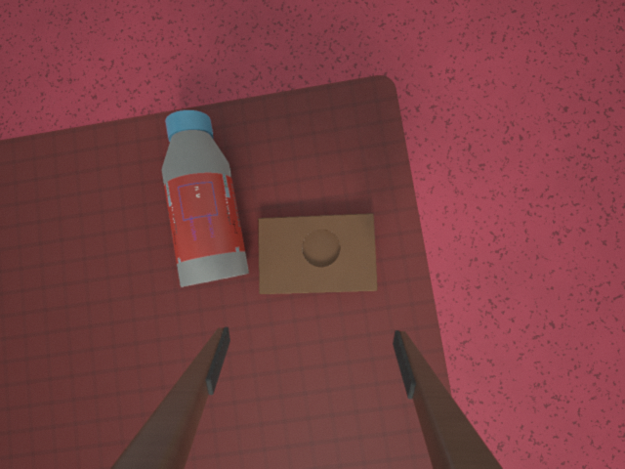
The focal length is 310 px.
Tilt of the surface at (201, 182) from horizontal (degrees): 24
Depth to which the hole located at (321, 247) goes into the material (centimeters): 0.4
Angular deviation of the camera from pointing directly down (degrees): 6
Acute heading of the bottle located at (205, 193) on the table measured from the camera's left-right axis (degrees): 79
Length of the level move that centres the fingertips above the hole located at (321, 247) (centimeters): 4.8
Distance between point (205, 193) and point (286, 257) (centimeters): 6.9
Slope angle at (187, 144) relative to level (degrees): 25
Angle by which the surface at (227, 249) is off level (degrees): 47
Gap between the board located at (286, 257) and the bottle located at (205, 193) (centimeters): 0.8
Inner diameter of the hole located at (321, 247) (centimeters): 2.7
